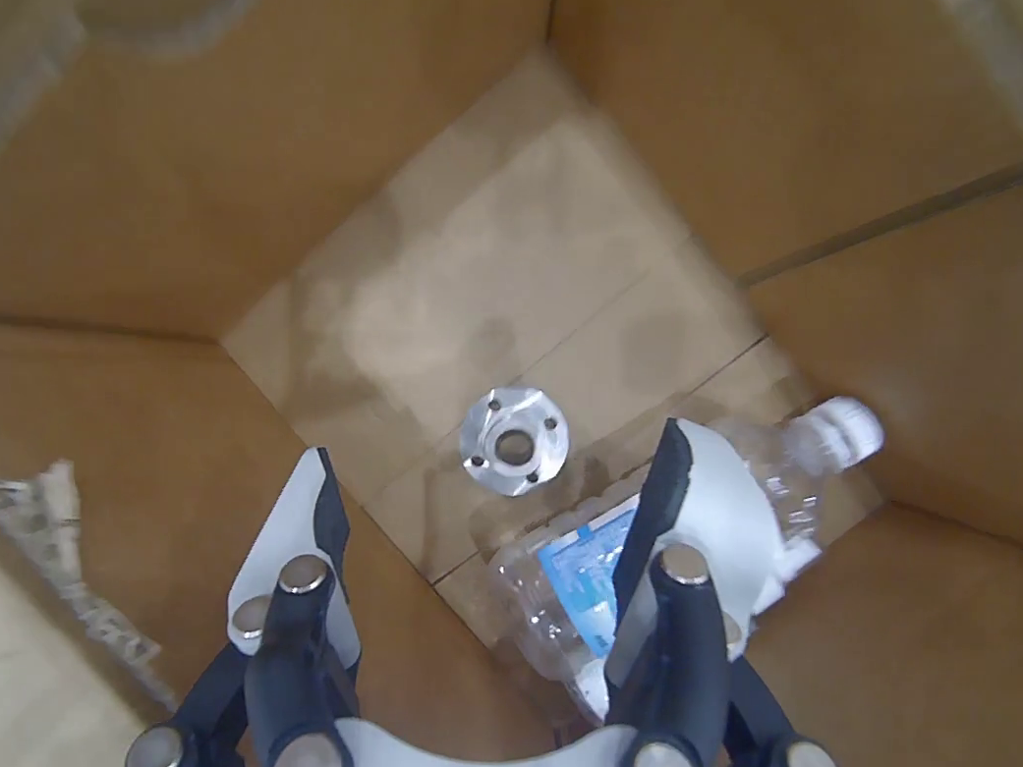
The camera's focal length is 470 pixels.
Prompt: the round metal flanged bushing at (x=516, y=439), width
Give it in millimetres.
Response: 54 mm

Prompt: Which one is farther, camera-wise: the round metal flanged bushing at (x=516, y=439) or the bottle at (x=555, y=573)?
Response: The round metal flanged bushing, it's more distant.

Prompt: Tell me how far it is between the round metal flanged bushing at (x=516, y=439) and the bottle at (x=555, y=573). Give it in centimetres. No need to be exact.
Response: I get 7 cm.

